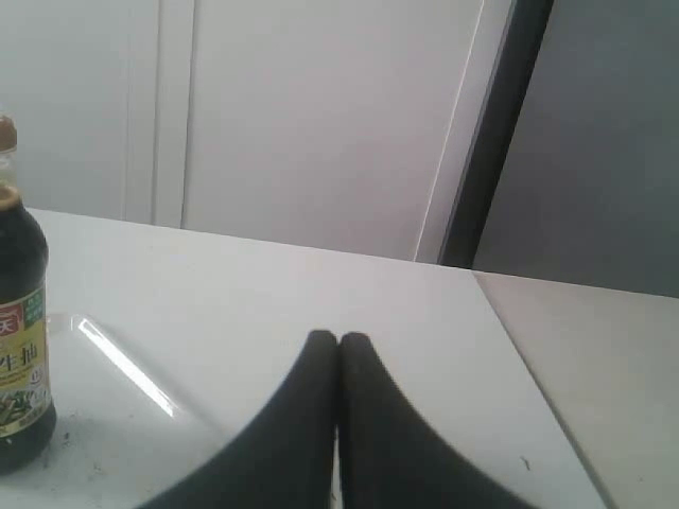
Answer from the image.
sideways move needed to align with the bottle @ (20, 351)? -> Left: 18.8 cm
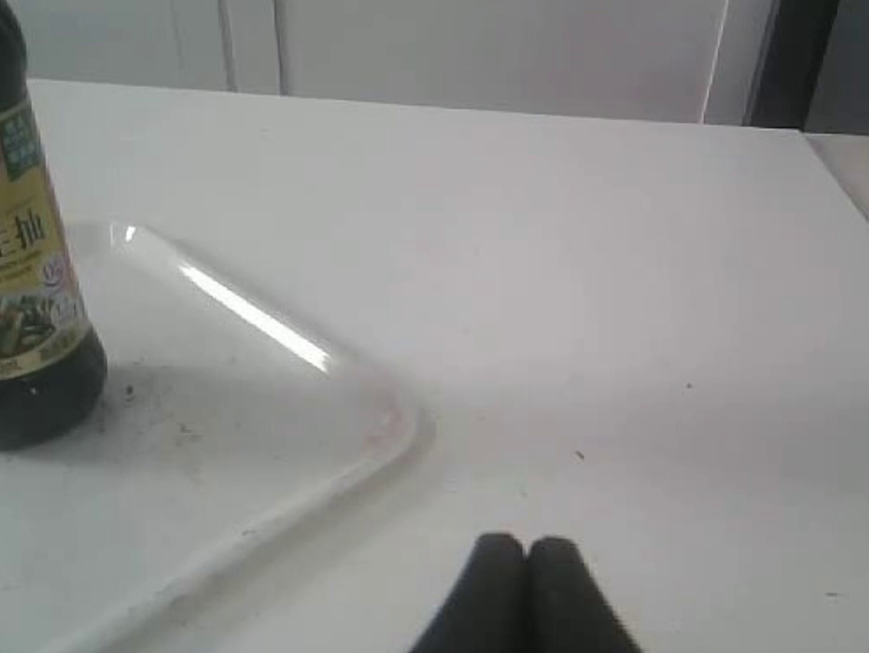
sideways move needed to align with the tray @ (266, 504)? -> Left: 9.7 cm
